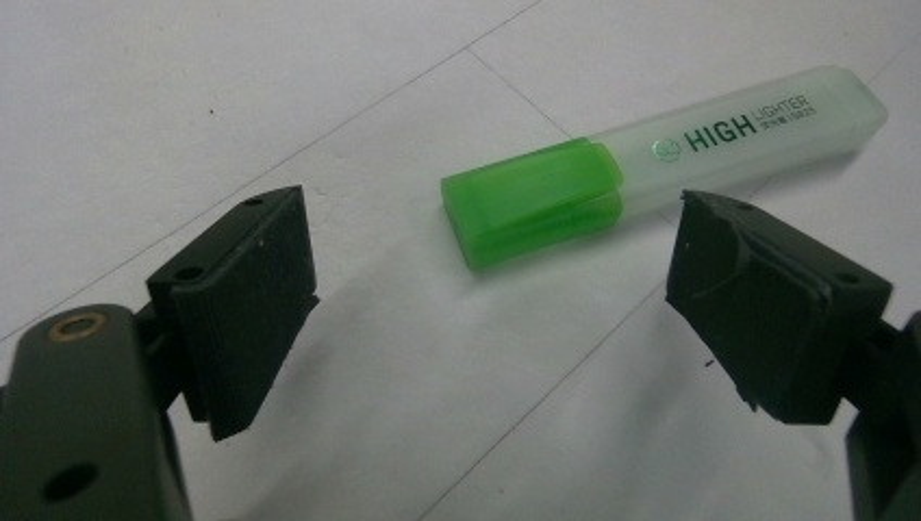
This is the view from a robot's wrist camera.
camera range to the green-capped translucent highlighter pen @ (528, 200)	11.3 cm
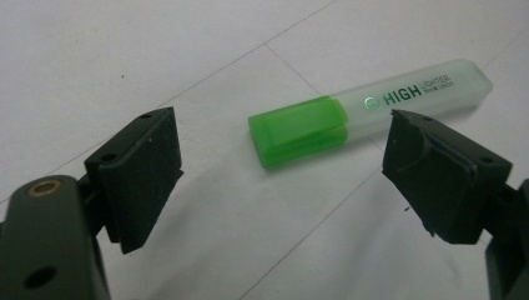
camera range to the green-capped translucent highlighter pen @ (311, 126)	11.9 cm
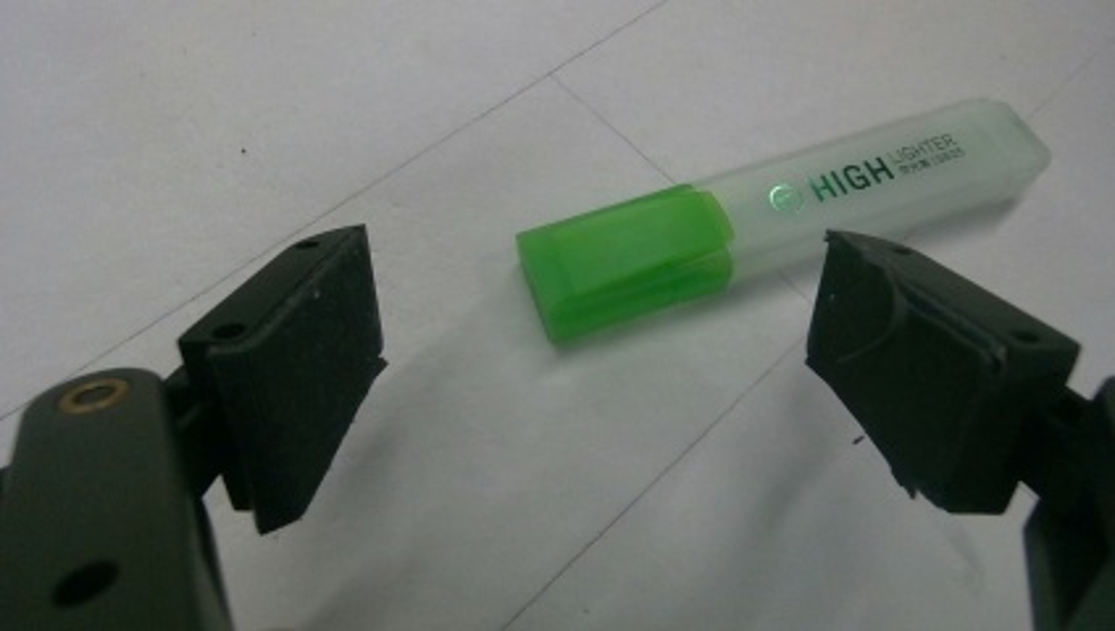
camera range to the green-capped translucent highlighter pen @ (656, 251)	11.5 cm
